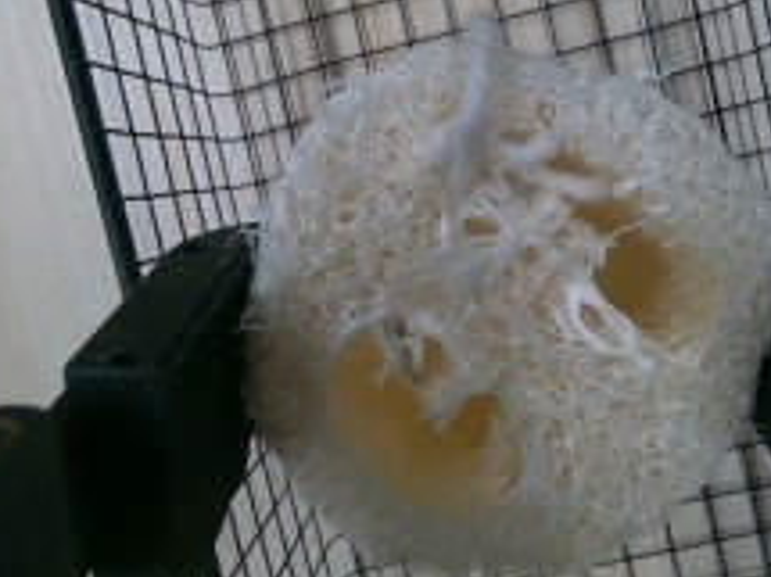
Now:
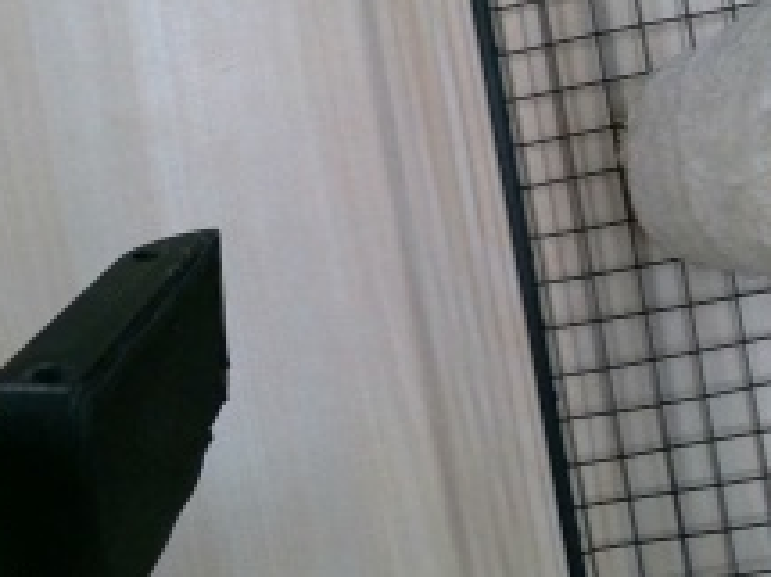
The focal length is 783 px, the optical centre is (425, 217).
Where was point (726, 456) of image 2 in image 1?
hidden
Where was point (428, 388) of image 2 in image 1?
hidden
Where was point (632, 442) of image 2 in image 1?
hidden
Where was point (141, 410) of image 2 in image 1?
on the gripper
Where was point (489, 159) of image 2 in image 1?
hidden
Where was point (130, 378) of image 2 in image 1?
on the gripper
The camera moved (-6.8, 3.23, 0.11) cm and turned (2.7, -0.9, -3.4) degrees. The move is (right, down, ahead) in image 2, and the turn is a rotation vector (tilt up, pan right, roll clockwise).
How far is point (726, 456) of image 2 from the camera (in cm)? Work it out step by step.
Match in image 1: hidden, so can't triangulate
Depth: about 22.0 cm
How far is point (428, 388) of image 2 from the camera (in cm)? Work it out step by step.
Match in image 1: hidden, so can't triangulate
Depth: about 22.8 cm
